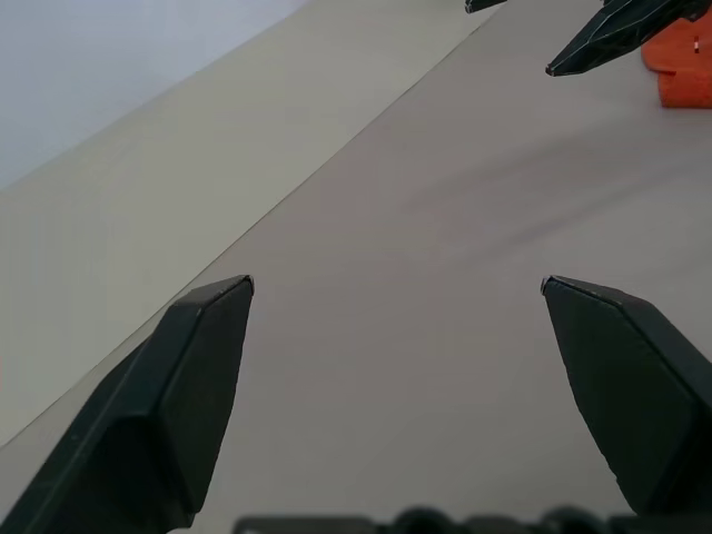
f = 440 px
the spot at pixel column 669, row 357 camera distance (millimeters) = 65
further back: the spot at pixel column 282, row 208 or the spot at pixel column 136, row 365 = spot at pixel column 282, row 208
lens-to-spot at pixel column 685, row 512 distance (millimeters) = 63
